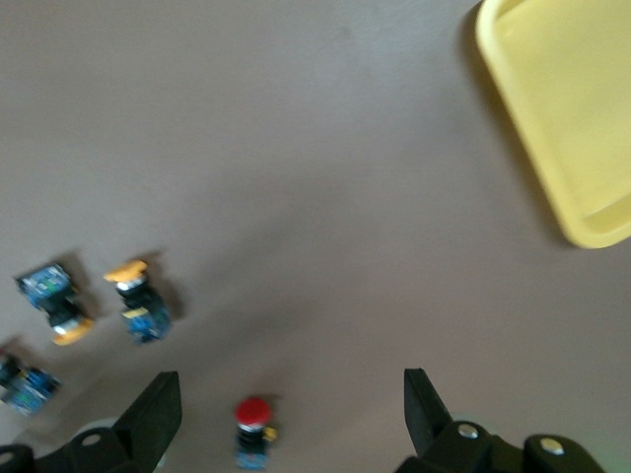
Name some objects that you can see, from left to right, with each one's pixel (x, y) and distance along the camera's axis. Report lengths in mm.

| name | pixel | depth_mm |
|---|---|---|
| small toy figurine | [26, 389] | 412 |
| small toy figurine | [48, 288] | 369 |
| small toy figurine | [146, 315] | 376 |
| small toy figurine | [253, 437] | 431 |
| yellow plastic tray | [561, 69] | 348 |

